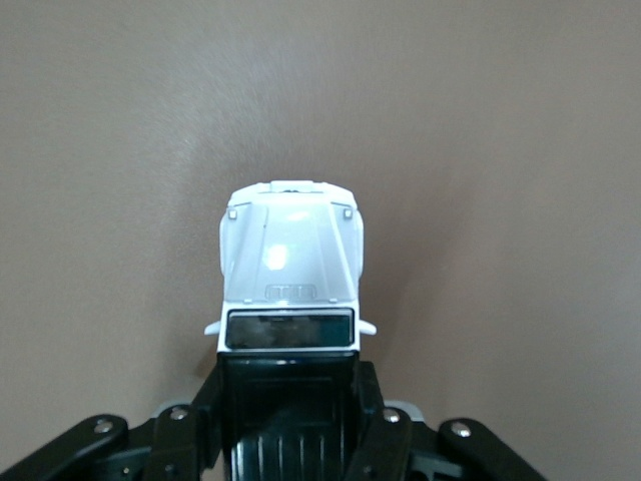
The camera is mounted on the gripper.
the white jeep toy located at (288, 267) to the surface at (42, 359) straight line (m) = 0.131
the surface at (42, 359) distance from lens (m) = 0.172
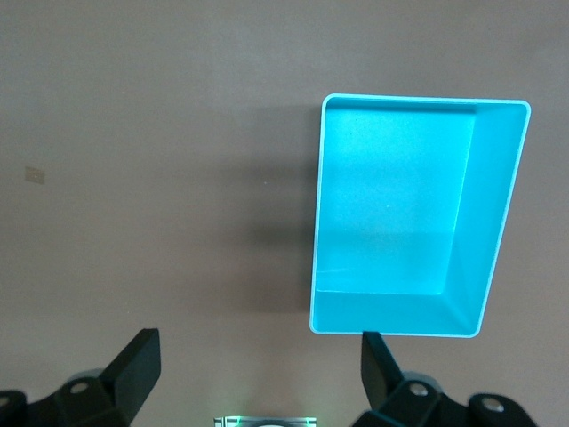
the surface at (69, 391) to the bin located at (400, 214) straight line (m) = 0.496
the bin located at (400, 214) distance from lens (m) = 0.533
